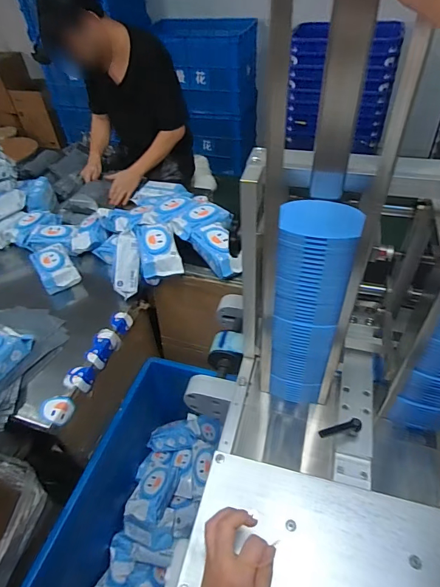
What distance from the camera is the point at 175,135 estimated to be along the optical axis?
146.7cm

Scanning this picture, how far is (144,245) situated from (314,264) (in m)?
0.680

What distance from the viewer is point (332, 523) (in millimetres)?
486

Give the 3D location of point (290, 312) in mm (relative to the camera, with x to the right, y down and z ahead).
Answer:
(95, 26, 512)

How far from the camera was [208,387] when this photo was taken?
706 mm

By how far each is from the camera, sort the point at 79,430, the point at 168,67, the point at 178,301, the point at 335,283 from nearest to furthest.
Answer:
the point at 335,283, the point at 79,430, the point at 178,301, the point at 168,67

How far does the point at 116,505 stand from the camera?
114.5 cm

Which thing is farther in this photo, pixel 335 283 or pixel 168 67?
pixel 168 67

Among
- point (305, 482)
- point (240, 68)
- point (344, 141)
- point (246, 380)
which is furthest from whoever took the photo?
point (240, 68)

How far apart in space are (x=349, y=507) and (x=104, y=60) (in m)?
1.511

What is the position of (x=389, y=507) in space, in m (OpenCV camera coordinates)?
(0.220, 0.277, 0.491)

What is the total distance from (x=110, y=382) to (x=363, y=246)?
0.857 meters

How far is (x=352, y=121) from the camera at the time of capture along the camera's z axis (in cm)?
38.9

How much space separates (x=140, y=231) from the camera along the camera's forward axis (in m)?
1.072

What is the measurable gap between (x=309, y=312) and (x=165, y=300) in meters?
0.701

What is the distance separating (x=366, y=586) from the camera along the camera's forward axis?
1.449 feet

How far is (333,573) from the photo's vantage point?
0.452 metres

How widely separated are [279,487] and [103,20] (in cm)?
145.5

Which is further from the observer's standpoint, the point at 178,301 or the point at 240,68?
the point at 240,68

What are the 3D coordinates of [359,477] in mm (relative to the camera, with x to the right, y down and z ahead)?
(196, 259, 531)

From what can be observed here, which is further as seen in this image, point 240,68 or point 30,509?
point 240,68

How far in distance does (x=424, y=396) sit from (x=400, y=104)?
42.1 cm

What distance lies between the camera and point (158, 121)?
1554 millimetres
